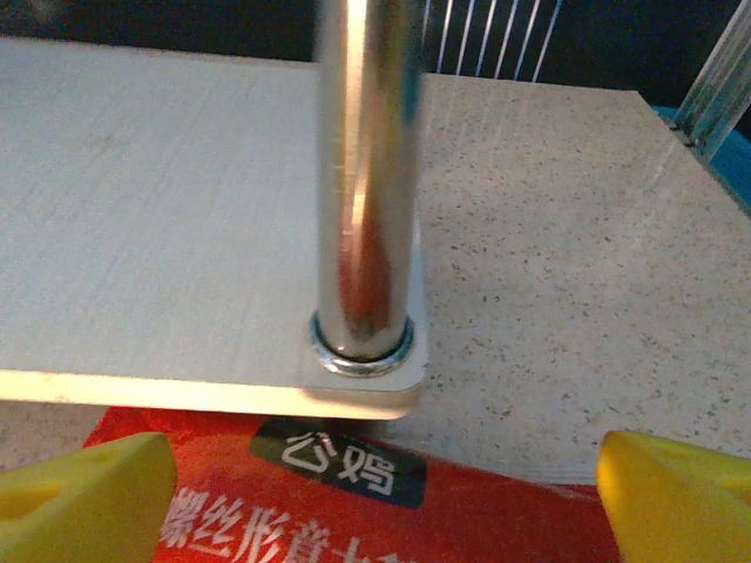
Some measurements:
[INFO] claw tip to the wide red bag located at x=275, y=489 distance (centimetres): 5
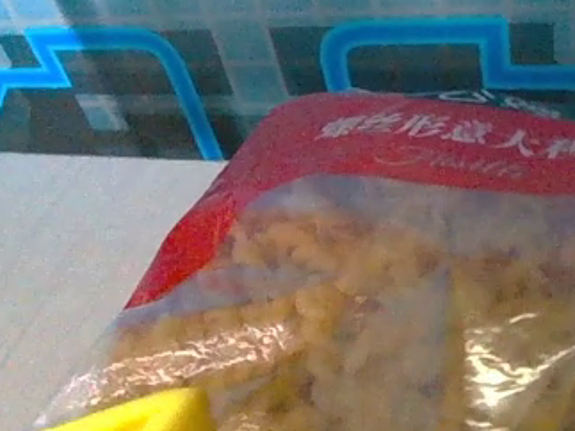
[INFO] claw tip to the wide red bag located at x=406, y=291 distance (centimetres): 4
